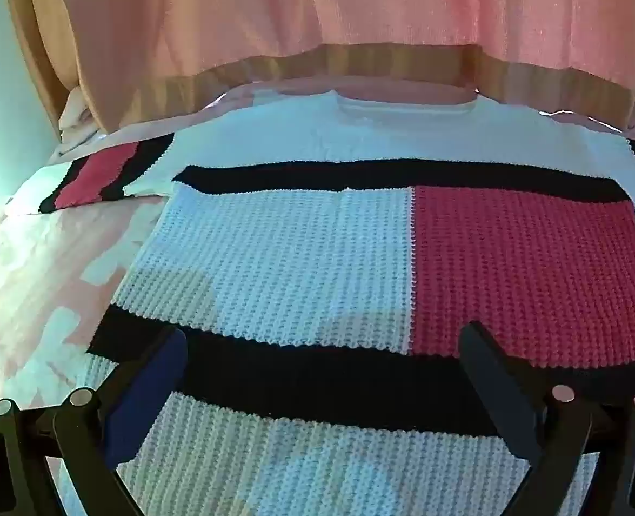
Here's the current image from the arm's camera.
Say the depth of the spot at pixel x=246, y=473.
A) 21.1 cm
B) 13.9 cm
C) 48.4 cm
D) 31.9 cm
B)
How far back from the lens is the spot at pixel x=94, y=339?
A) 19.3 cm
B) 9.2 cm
A)
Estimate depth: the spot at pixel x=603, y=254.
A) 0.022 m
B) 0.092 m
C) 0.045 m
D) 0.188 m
D)
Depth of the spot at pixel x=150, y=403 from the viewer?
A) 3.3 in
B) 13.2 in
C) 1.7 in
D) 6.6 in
A)
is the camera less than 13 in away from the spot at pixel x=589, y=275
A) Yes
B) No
A)
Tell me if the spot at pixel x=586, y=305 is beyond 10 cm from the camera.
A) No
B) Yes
B)
